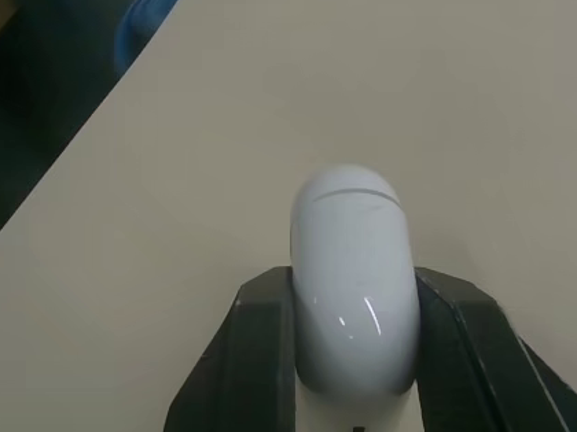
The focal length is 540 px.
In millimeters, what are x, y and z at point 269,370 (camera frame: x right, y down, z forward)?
(-2, 18, 64)

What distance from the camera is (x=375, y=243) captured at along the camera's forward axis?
0.087 meters

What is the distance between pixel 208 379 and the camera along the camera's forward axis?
0.218ft

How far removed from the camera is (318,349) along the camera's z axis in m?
0.080

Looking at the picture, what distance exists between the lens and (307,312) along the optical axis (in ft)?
0.269

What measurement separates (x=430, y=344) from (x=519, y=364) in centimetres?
1.6

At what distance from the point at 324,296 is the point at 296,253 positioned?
0.012m

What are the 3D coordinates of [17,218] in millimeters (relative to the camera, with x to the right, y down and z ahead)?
(-105, 1, 210)

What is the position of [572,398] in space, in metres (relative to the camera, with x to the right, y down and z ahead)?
(0.033, 0.021, 0.061)

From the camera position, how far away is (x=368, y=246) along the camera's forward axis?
3.41 inches

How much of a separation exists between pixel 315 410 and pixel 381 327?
0.065 ft

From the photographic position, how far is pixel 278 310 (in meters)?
0.072

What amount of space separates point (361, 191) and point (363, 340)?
0.092 ft

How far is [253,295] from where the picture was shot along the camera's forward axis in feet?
0.257

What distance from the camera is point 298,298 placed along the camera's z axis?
84mm

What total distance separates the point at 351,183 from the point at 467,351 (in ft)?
0.127

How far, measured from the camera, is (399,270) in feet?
0.276

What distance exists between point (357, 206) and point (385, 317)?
0.021m
